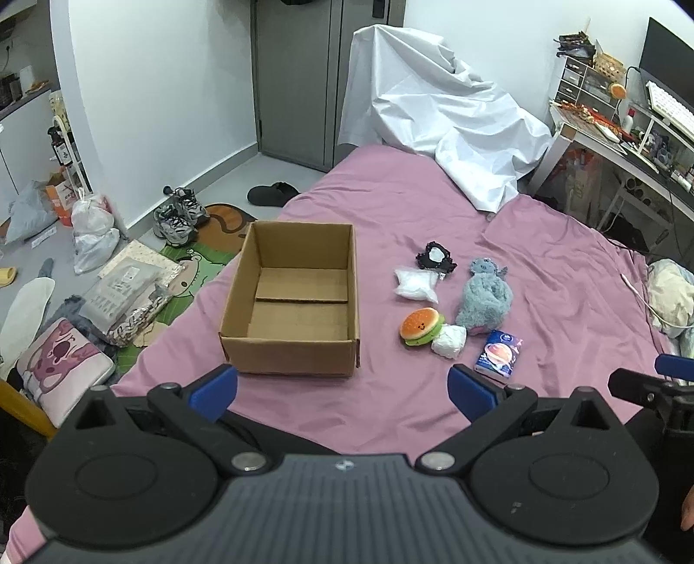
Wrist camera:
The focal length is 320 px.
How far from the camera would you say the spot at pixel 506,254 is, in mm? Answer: About 553 mm.
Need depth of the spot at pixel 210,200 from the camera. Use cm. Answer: About 139.3 cm.
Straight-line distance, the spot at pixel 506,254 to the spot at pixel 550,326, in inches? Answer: About 6.8 in.
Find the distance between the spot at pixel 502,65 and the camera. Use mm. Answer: About 838 mm.
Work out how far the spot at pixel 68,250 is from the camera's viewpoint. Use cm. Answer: About 112.7 cm.
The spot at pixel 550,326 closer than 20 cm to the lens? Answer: No.
